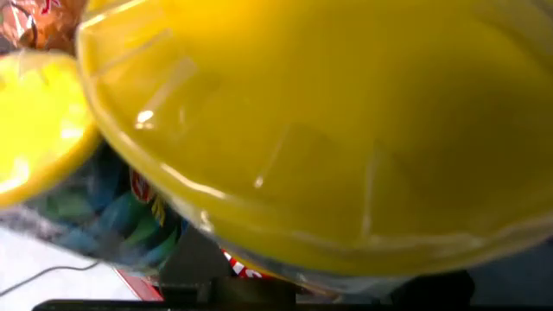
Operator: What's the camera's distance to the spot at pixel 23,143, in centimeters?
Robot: 9.0
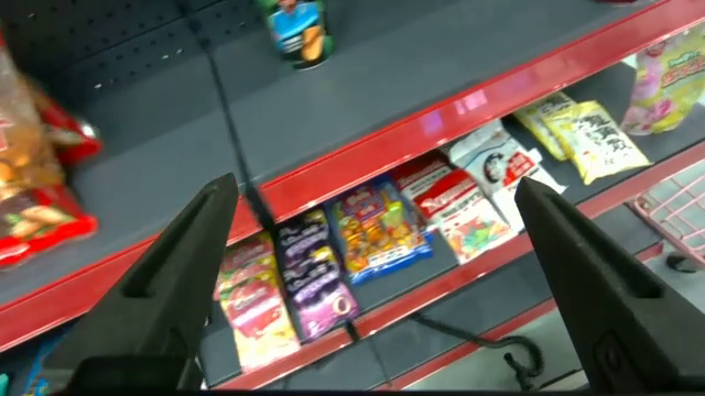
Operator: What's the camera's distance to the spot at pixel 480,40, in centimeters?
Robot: 38.9
